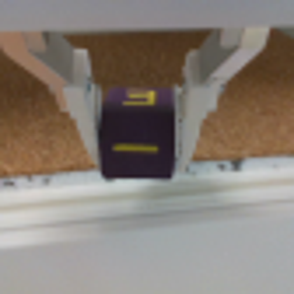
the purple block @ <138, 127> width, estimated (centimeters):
3.4
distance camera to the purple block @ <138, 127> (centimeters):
16.9
